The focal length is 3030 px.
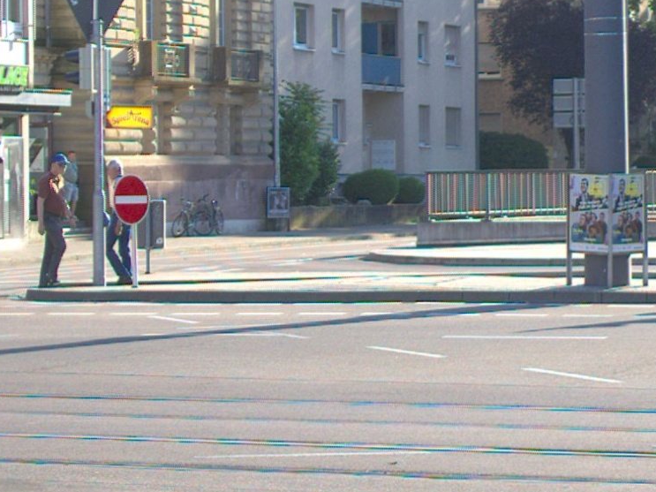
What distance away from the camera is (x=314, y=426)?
18.3 m

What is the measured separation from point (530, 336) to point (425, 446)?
387 inches

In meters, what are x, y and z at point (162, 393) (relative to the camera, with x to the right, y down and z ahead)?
(-1.16, 1.03, 21.29)

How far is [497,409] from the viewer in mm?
19876

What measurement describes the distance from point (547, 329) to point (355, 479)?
43.0ft

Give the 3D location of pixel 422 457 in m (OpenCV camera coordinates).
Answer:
(0.51, 1.14, 16.46)

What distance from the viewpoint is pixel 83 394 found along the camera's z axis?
21.4m

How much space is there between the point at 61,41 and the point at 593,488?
193 ft

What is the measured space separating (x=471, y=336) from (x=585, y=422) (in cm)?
829

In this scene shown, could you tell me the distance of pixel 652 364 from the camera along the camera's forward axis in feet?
76.7

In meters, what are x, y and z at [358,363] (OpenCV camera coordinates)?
(0.24, 0.91, 23.58)

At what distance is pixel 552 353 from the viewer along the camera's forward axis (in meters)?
24.4

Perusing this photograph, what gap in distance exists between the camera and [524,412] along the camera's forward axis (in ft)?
63.8

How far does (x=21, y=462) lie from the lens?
53.5 ft

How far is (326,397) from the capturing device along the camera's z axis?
20.8 m

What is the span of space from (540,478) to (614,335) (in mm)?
11582

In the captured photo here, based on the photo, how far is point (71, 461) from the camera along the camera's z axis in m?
16.2
